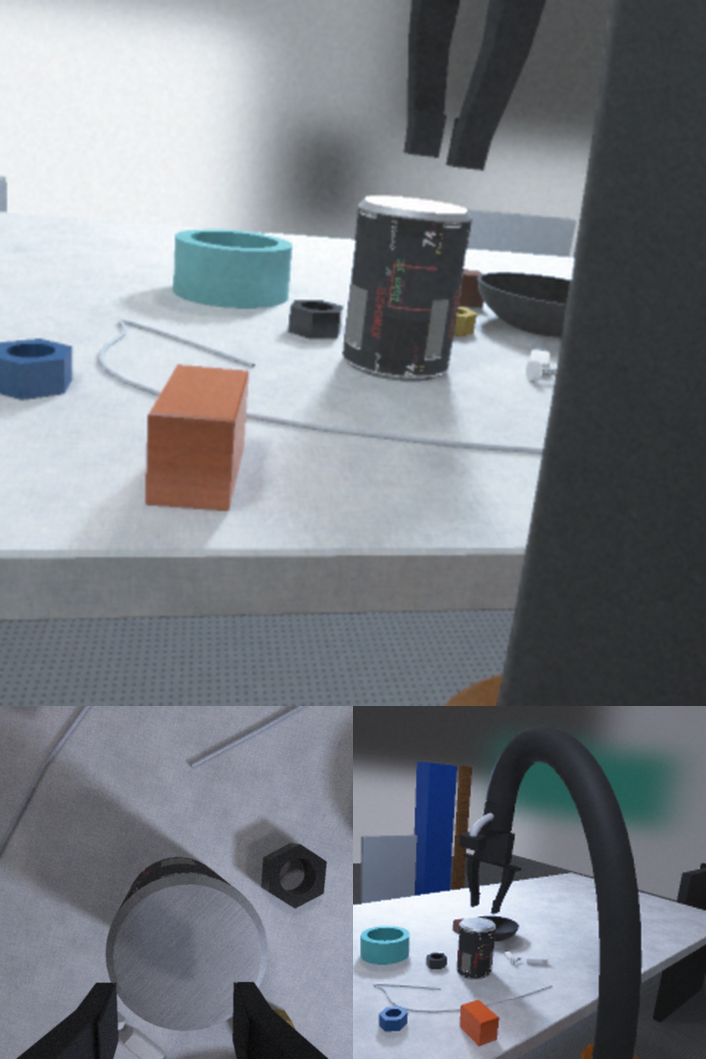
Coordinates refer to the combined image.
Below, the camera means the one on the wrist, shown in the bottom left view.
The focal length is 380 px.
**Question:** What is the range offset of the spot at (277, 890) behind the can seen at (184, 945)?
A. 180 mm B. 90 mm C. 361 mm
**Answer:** B. 90 mm

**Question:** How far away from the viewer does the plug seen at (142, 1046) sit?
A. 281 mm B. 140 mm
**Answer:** A. 281 mm

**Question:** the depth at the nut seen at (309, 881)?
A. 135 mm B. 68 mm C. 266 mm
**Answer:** C. 266 mm

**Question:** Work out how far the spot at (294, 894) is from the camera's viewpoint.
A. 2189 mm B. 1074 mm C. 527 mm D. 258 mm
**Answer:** D. 258 mm

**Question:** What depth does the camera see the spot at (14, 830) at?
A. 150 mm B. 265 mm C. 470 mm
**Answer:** B. 265 mm

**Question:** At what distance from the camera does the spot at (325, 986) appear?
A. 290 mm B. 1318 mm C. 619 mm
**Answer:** A. 290 mm

